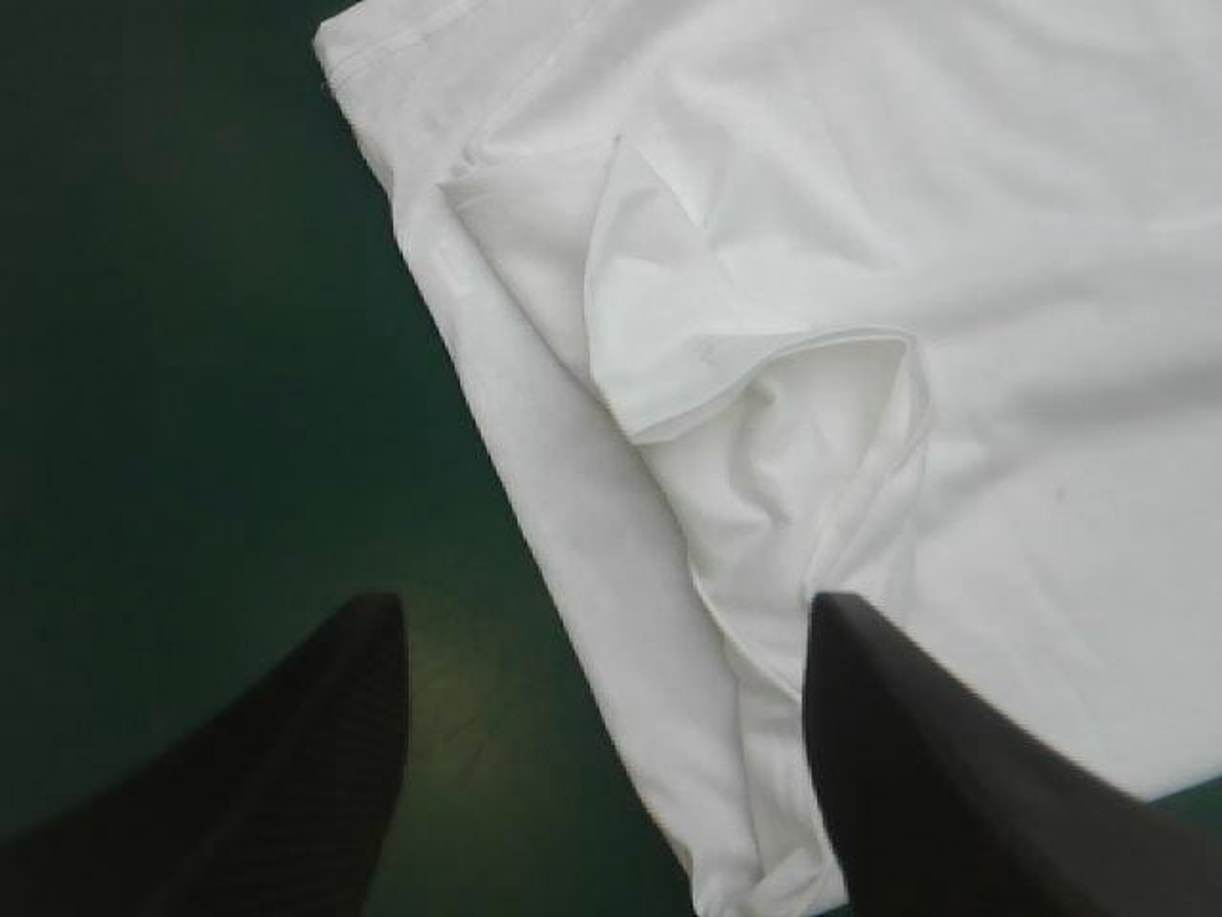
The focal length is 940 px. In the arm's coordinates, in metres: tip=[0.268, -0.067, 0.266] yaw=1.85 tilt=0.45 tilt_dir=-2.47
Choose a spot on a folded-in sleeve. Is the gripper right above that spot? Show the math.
Folded-in sleeve: pixel (764, 442)
Going straight down, the gripper lands at: (712, 543)
Error right in the image ≈ 0.017 m
Error up in the image ≈ 0.030 m
Image right, in the arm's axes = (cos(yaw), sin(yaw)) = (cos(1.85), sin(1.85)) = (-0.276, 0.961)
Image up, in the arm's axes = (-sin(yaw), cos(yaw)) = (-0.961, -0.276)
Move = error right * image right + error up * image up = 0.017 * (-0.276, 0.961) + 0.030 * (-0.961, -0.276) = (-0.034, 0.008) m
Target = tip + move = (0.268, -0.067) + (-0.034, 0.008) = (0.234, -0.059) m
Distance to move = sqrt((-0.034)^2 + 0.008^2) = 0.035 m
Lined up (within 0.02 m)? 0.035 >= 0.02, so no
